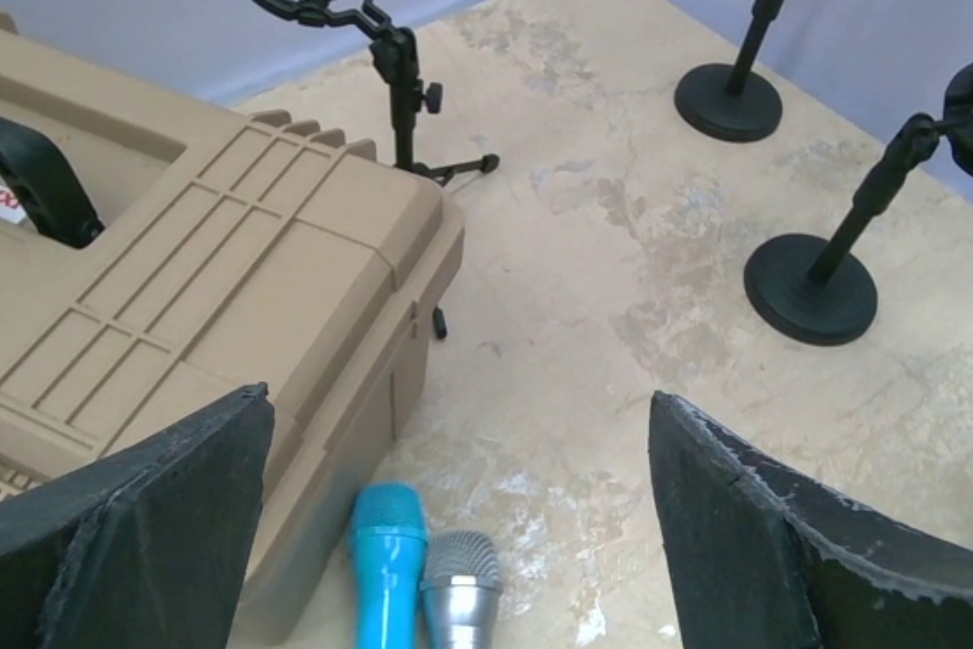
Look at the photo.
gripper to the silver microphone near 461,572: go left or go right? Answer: left
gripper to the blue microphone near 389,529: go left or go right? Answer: left
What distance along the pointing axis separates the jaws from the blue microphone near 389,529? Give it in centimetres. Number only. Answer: 11
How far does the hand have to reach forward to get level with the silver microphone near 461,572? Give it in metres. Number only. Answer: 0.08
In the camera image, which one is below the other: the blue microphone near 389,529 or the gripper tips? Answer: the blue microphone near 389,529
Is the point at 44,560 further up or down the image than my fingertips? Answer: down
